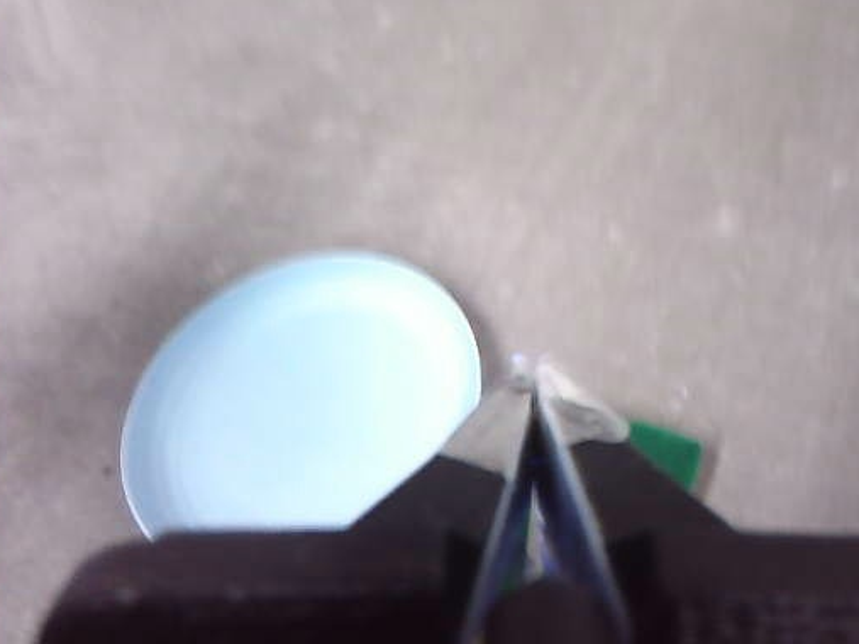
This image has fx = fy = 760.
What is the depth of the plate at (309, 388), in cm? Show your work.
Physical size ≈ 19.9 cm
Opposite edges: (133, 399), (478, 384)
Size in the image = √((478 − 133)² + (399 − 384)²) = 345 px
Depth = focal length × physical size ÷ size in the image = 760 × 19.9 ÷ 345 = 43.8 cm
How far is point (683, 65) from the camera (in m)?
0.617
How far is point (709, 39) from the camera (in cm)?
63.4
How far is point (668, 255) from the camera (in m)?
0.499
